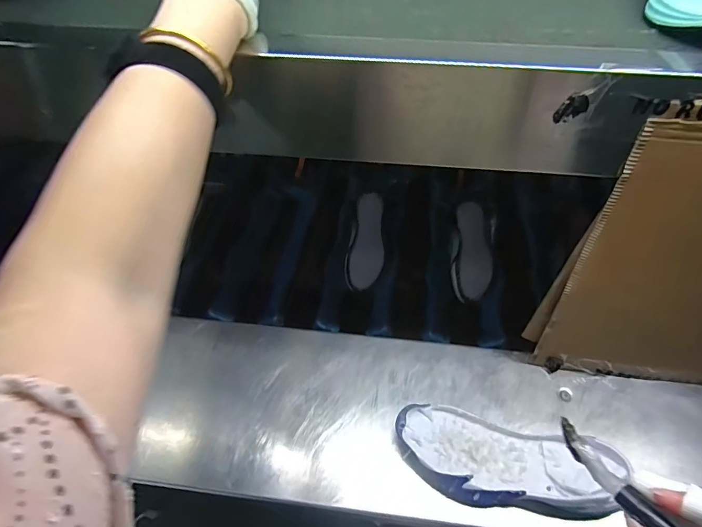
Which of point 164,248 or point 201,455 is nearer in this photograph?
point 164,248

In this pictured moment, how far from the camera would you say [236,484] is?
50.5 cm

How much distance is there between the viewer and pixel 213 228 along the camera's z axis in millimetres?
843

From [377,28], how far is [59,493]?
0.38 m

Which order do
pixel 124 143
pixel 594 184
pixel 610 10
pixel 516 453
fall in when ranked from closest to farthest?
pixel 124 143, pixel 610 10, pixel 516 453, pixel 594 184

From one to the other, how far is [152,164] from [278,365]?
1.413 ft

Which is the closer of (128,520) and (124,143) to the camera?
(128,520)

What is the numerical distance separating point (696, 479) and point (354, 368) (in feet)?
1.47

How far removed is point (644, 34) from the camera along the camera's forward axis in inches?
13.05

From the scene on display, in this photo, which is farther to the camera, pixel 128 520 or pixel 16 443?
pixel 128 520

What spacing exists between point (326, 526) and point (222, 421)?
9.62 inches

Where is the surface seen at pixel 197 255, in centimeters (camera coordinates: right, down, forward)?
(-29.0, -1.5, 78.6)

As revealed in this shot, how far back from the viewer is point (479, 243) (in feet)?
2.38

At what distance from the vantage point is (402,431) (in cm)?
50.2

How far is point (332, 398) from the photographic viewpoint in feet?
1.86

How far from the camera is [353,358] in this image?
1.984 ft

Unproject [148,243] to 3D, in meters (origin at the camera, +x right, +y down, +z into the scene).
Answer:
(-0.103, -0.010, 0.214)

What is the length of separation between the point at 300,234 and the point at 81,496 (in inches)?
28.00

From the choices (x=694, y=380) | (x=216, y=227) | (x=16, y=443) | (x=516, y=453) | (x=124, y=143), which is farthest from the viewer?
(x=216, y=227)

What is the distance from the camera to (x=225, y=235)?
33.16 inches

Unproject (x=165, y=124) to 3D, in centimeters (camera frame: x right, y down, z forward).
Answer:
(-10.5, -7.9, 23.8)

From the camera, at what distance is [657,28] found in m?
0.34

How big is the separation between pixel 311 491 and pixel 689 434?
493 mm
